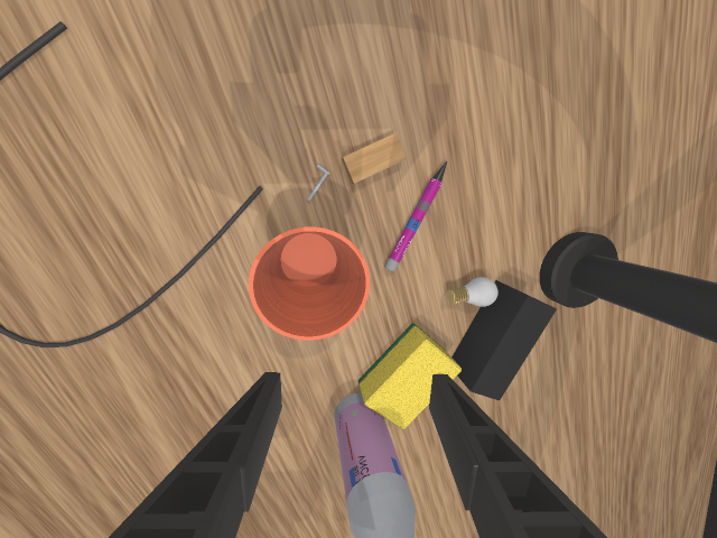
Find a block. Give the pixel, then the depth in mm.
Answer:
[373,158], 252 mm

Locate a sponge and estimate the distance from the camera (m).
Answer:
(406, 377), 0.290 m

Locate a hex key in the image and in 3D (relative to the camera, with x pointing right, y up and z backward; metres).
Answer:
(319, 183), at (-0.036, 0.079, -0.258)

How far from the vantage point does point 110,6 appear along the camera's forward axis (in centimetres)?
20.1

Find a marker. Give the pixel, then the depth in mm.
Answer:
(416, 220), 276 mm

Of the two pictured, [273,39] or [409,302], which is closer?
[273,39]

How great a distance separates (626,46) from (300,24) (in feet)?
1.06

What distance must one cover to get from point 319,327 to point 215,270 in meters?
0.12

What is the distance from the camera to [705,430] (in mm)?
495

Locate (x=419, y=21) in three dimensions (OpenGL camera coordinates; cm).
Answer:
(5.3, 21.3, -24.1)

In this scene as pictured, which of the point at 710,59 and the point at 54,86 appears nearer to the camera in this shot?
the point at 54,86

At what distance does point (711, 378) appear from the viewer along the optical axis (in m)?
0.46

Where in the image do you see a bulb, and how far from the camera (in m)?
(474, 293), 0.295 m

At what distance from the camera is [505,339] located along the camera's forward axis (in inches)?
11.39

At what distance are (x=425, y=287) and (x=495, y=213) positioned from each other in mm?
110

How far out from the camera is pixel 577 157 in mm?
304

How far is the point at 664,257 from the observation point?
0.37 m

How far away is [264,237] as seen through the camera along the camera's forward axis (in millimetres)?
265

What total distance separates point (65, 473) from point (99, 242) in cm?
25.3

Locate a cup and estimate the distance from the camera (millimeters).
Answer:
(308, 284), 281 millimeters

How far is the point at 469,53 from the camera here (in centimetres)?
25.5

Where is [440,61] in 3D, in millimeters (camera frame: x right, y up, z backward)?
(74, 187, -252)

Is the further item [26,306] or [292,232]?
[26,306]
